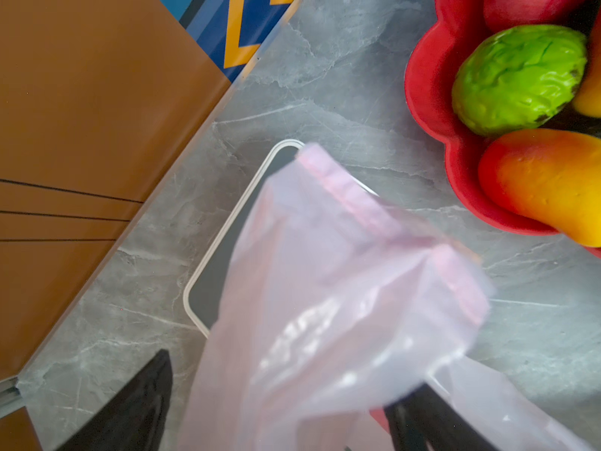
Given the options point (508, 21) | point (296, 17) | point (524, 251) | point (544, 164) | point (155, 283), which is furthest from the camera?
point (155, 283)

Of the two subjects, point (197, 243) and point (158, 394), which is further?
point (197, 243)

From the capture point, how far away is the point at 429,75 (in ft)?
0.681

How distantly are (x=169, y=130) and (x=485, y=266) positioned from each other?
0.354 metres

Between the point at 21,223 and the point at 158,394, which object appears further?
the point at 21,223

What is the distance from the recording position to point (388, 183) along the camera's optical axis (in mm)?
247

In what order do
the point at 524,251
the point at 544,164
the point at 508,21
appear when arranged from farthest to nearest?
the point at 524,251 → the point at 508,21 → the point at 544,164

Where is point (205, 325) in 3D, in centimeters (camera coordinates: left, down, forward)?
(8.8, 8.5, 22.4)

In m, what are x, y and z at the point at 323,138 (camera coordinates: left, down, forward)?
(-0.023, -0.085, 0.264)

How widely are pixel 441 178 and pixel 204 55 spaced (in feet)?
0.880

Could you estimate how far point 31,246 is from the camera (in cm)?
26.2

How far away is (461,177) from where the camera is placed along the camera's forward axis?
0.639ft

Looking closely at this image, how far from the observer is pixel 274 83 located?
11.06 inches

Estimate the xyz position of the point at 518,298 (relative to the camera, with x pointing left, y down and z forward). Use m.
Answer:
(-0.173, 0.055, 0.222)

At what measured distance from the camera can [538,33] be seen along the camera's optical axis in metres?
0.171

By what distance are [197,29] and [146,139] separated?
126mm

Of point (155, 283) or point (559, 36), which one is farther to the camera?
point (155, 283)

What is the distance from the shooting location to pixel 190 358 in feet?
0.963

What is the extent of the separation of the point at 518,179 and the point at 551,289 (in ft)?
0.349

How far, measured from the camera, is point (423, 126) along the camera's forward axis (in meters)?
0.194

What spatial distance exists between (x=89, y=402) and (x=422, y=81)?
0.532 metres

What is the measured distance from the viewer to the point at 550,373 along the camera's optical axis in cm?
21.6

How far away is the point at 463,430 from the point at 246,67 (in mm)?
348
